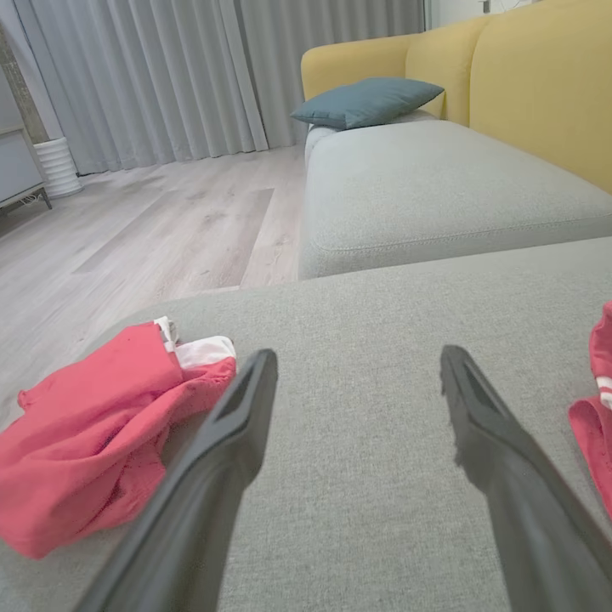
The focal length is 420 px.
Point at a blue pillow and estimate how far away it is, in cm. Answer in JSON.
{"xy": [359, 104], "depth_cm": 158.0}
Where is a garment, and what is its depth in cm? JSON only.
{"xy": [64, 474], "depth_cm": 20.3}
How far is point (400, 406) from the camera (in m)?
0.28
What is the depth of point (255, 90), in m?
3.37
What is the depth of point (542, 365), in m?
0.30
